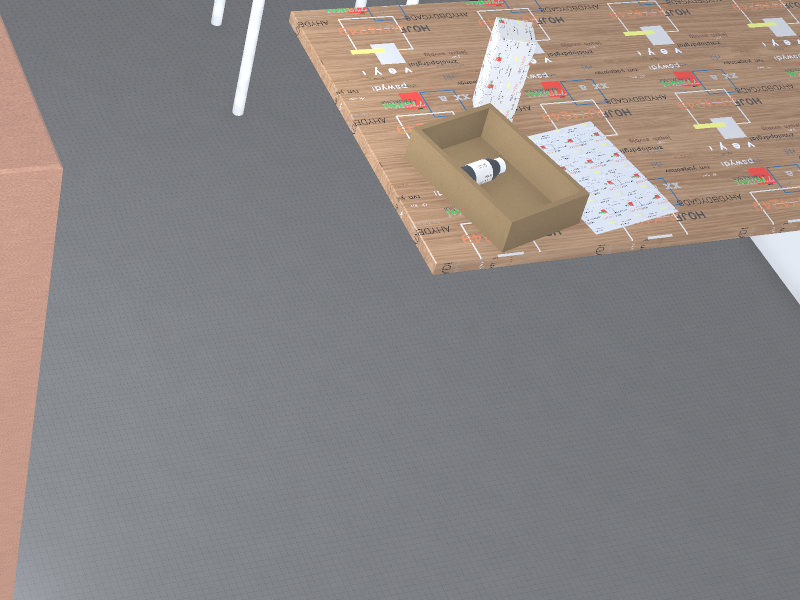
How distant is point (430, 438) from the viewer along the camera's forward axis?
4091 mm

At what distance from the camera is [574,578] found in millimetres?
3885

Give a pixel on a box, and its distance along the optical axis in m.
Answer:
(505,65), 3.750 m

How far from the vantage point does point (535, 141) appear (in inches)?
150.92

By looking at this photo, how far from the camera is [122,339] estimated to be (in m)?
4.116

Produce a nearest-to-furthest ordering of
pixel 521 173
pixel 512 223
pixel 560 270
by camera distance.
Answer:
pixel 512 223 < pixel 521 173 < pixel 560 270

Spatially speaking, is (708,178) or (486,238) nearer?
(486,238)

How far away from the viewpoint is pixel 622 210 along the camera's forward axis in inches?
146.71

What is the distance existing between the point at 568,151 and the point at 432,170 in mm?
336

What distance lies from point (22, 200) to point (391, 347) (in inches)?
77.59

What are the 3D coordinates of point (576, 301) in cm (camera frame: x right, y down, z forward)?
(41.7, 0.4, 452.3)

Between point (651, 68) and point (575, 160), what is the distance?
0.420 m

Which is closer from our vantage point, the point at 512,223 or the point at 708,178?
the point at 512,223

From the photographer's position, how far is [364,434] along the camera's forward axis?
4059mm

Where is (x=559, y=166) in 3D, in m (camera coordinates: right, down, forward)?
(0.305, -0.256, 3.662)

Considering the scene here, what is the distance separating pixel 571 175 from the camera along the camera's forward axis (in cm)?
377.5

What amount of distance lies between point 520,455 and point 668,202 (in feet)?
2.230

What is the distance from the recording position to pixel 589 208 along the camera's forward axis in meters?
3.709
